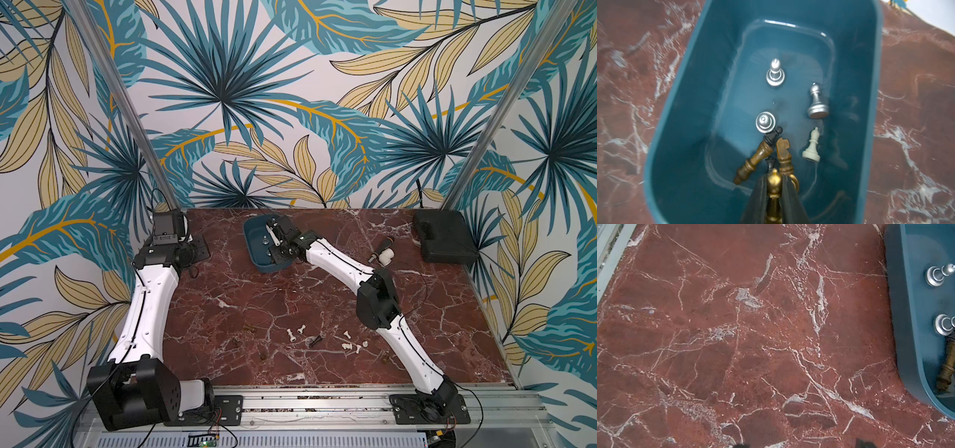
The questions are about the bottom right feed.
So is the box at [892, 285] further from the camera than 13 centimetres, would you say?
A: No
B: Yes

B: Yes

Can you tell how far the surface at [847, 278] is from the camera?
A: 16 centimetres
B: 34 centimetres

B: 34 centimetres

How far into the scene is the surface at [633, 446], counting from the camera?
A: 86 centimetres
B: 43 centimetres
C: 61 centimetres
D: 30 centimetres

D: 30 centimetres

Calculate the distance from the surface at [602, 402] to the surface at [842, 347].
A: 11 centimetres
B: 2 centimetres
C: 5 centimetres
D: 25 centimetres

D: 25 centimetres

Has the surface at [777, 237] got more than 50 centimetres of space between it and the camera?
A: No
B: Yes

A: No

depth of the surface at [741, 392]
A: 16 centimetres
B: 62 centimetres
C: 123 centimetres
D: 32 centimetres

D: 32 centimetres

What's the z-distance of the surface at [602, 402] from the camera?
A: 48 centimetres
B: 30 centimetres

B: 30 centimetres

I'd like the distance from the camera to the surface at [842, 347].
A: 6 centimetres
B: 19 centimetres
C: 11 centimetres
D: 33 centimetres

D: 33 centimetres

